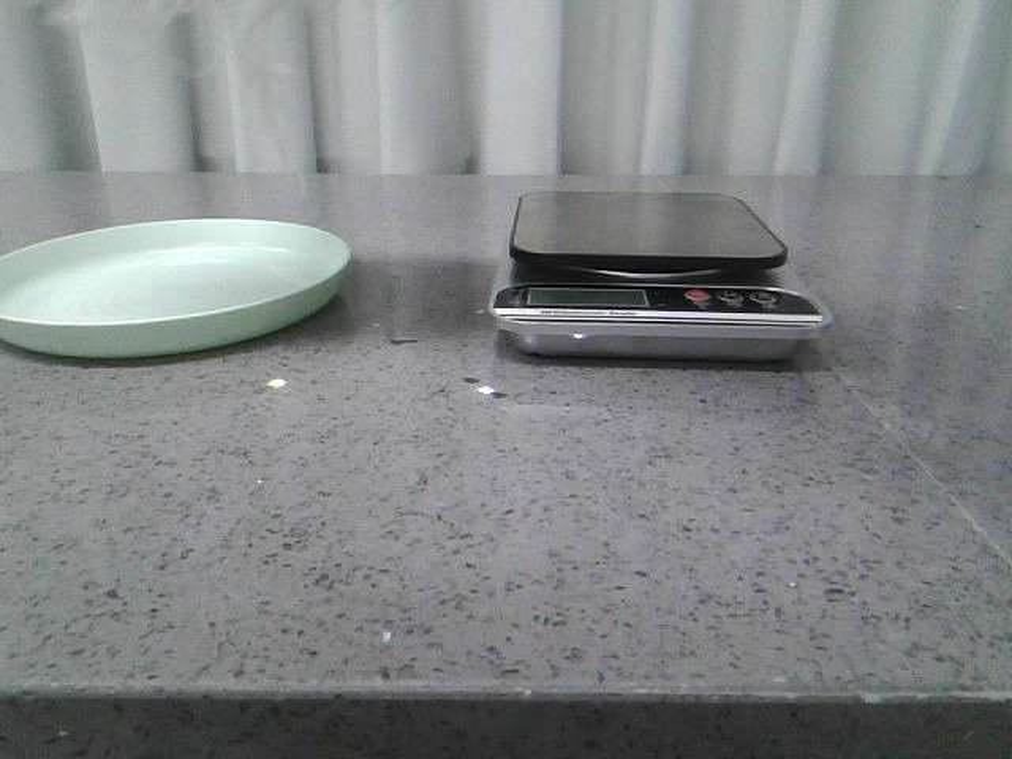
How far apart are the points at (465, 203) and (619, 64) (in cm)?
21.2
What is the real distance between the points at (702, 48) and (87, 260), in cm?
60.0
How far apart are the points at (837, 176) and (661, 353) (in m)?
0.61
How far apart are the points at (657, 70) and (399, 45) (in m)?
0.24
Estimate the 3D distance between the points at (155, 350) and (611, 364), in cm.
19.7
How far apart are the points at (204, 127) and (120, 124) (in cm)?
8.7
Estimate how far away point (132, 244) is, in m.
0.47
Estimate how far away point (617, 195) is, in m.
0.83
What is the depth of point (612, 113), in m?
0.81
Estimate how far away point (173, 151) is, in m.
0.77
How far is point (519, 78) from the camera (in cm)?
73.5
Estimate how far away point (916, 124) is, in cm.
77.7
